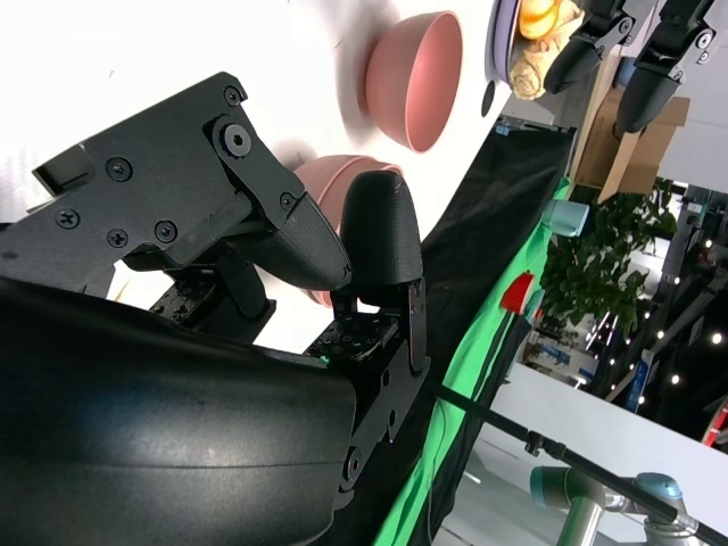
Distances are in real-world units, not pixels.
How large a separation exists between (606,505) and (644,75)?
123.2 cm

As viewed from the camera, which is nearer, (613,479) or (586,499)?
(613,479)

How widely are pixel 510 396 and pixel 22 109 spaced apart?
187.2 centimetres

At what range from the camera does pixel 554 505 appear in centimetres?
122.4

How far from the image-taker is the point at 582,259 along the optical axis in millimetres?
3083

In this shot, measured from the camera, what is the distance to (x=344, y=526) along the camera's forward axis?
838mm

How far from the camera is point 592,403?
5.748 feet

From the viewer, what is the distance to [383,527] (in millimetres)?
840

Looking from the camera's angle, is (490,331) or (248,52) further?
(490,331)

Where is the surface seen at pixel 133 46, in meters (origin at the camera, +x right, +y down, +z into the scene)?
(-0.112, -0.111, 0.213)

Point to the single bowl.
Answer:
(415,80)

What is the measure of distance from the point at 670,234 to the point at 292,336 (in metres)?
3.639

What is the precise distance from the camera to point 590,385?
4.559 meters

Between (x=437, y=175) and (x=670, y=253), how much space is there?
477.4 centimetres

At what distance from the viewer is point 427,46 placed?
0.407 metres

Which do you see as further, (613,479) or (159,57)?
(613,479)

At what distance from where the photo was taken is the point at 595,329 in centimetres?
453.7

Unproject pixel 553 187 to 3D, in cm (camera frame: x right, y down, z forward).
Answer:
(42.1, -20.2, 101.0)
